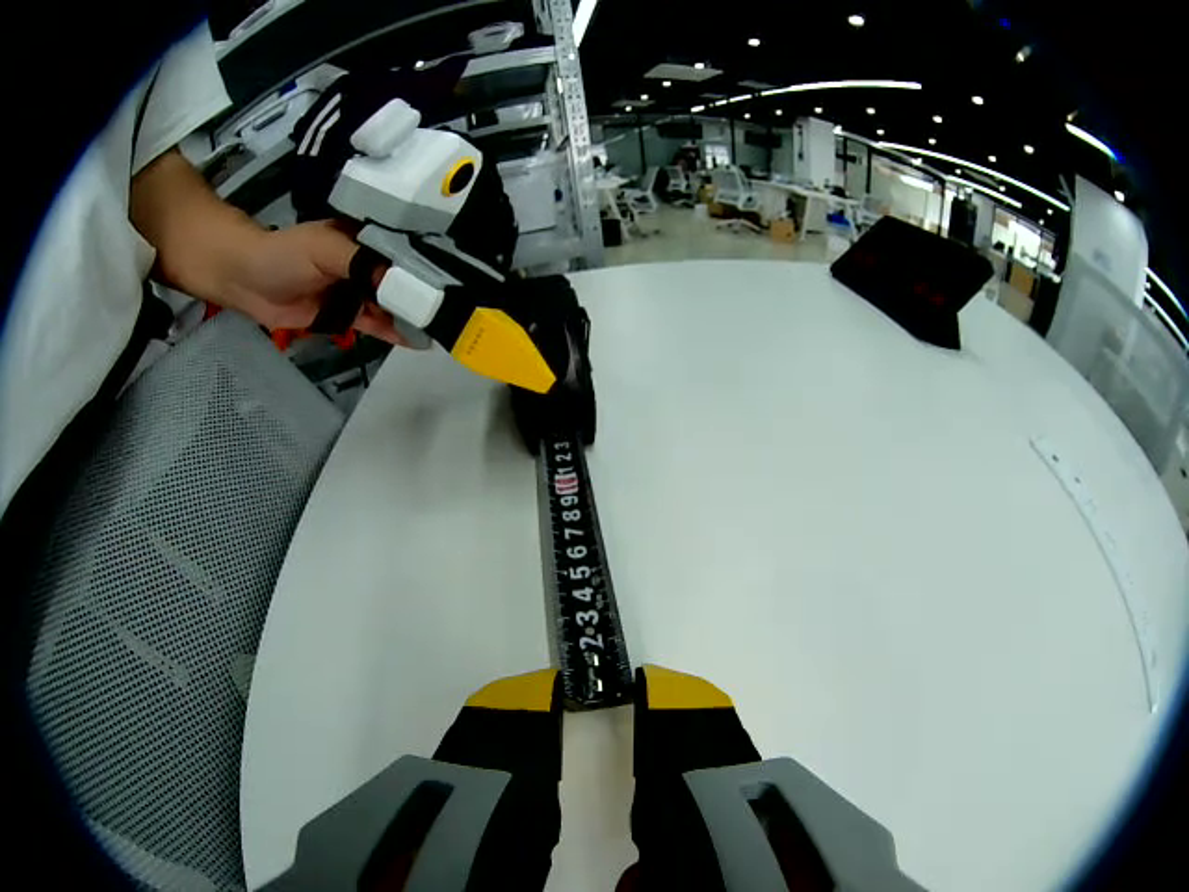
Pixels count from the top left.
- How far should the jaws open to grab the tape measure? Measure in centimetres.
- 2.3 cm
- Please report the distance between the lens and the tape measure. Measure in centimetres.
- 13.4 cm
